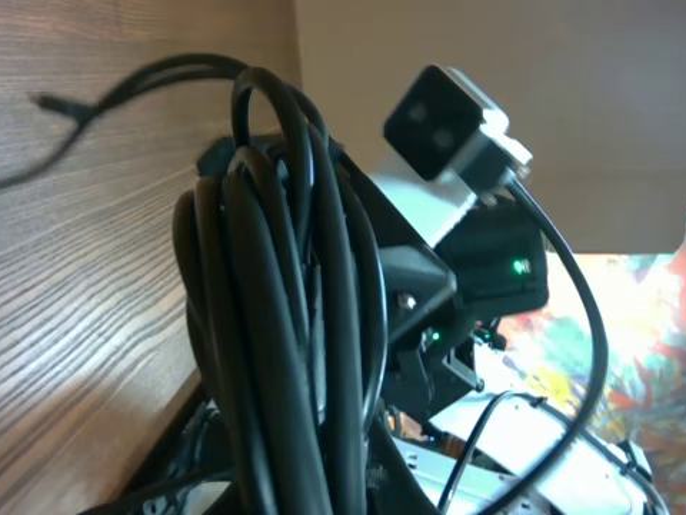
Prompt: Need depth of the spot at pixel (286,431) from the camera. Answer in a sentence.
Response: Looking through the camera, the spot at pixel (286,431) is about 6.6 centimeters away.

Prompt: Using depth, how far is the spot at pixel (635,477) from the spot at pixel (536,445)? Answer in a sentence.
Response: The spot at pixel (635,477) and the spot at pixel (536,445) are 8.9 centimeters apart.

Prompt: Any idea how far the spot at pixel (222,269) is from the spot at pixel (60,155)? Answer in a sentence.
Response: The straight-line distance between the spot at pixel (222,269) and the spot at pixel (60,155) is 30.2 centimeters.

